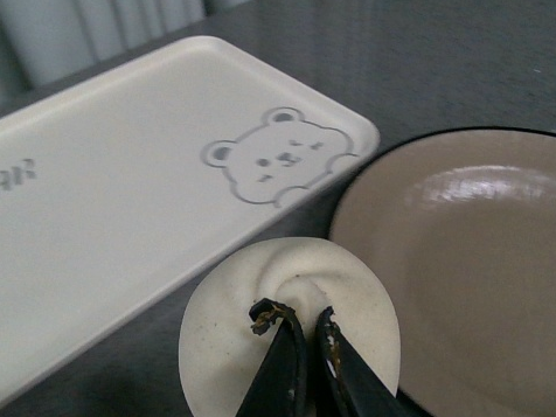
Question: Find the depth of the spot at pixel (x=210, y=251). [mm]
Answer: 307 millimetres

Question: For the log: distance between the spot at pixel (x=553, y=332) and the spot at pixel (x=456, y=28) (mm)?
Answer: 372 millimetres

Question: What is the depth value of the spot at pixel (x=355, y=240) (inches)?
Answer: 10.7 inches

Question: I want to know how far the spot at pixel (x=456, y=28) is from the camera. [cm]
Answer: 51.4 centimetres

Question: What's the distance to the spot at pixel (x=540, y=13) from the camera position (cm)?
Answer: 52.7 centimetres

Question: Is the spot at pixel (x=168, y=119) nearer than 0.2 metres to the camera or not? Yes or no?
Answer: no

